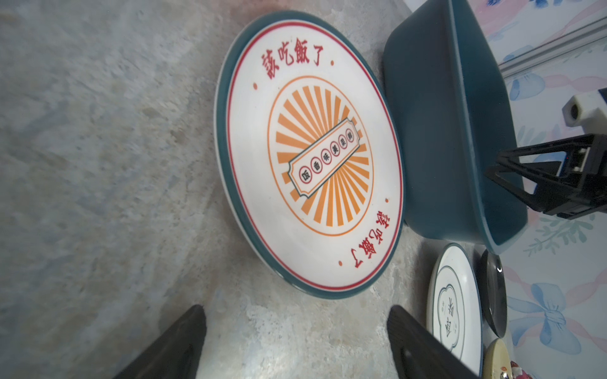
In this wrist-cam shot, is the dark teal plastic bin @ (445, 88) on the left or the right side of the fingers?
Answer: right
From fingertips to the white sunburst plate @ (308, 153), what's the distance?
Answer: 97 mm
How far ahead, along the approach direction, is the dark teal plastic bin from the gripper fingers?
Answer: 136 mm
Quick one: in the hand's frame, is the dark teal plastic bin up or down from the tool line, and how far?
Answer: up by 81 mm
